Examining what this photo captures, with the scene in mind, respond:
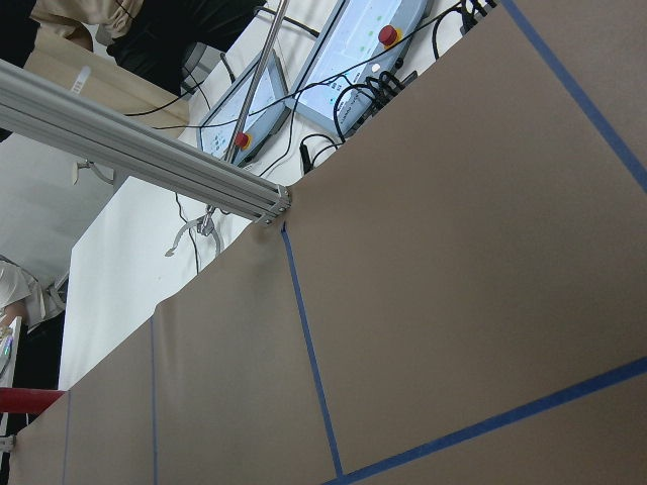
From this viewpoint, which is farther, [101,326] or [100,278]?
[100,278]

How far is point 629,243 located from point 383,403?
278mm

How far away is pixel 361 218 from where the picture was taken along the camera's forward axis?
0.590 m

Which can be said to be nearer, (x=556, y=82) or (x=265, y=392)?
(x=556, y=82)

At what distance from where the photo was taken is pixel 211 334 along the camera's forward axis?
75.8cm

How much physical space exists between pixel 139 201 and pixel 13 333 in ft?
3.770

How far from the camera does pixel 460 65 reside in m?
0.542

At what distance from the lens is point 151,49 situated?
1500 millimetres

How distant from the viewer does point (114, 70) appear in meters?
1.196

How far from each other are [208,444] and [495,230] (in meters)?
0.513

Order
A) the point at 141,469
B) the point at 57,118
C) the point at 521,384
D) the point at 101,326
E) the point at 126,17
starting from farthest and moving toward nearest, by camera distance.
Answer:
1. the point at 126,17
2. the point at 101,326
3. the point at 141,469
4. the point at 57,118
5. the point at 521,384

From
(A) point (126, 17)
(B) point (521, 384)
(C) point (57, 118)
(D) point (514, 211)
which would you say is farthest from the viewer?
(A) point (126, 17)

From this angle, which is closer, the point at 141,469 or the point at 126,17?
the point at 141,469

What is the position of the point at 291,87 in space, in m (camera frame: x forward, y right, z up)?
(0.977, -0.069, 0.321)

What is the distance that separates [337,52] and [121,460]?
0.844m

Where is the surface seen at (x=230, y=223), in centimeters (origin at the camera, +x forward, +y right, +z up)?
(100.4, -20.1, 3.7)

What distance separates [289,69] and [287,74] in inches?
0.54

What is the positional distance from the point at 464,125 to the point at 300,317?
313 millimetres

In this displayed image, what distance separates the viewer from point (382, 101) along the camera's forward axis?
0.693 metres

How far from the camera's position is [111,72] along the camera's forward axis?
3.891ft

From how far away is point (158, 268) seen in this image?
3.943ft

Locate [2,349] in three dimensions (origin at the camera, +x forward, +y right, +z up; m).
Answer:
(2.014, -1.394, -0.468)

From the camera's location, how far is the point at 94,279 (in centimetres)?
150.6
